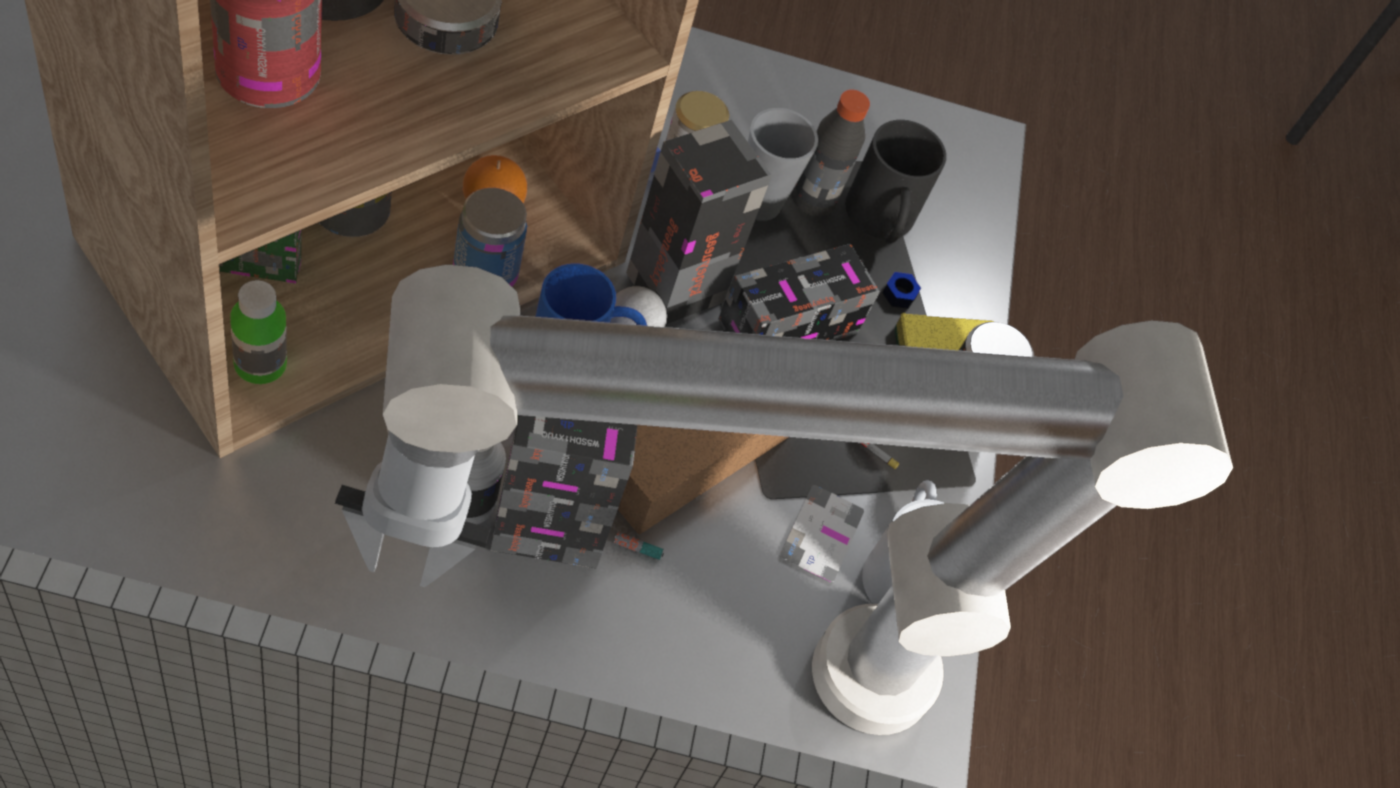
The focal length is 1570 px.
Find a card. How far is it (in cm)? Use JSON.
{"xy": [822, 533], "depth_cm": 143.8}
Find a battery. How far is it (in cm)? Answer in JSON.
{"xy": [639, 546], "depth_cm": 138.4}
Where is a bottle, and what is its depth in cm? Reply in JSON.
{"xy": [258, 334], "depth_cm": 132.5}
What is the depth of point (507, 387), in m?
0.98
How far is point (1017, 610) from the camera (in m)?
2.31
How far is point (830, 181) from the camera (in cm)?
159.3
